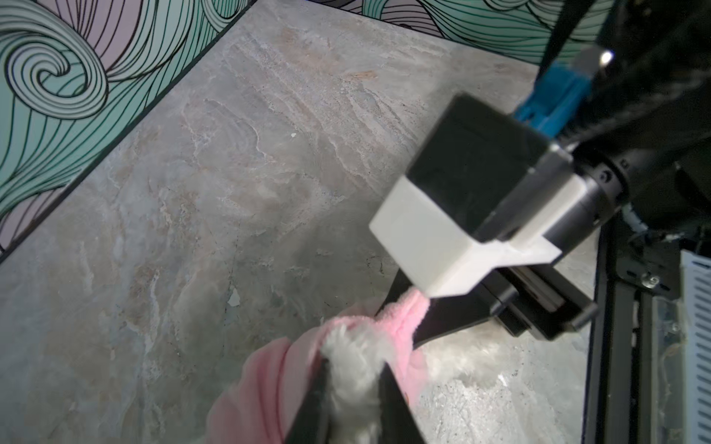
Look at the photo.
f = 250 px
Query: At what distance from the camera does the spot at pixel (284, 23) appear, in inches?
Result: 20.1 inches
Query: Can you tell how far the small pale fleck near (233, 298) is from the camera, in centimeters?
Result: 30.9 centimeters
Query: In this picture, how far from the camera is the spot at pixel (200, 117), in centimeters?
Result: 42.2 centimeters
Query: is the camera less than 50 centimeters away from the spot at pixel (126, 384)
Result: yep
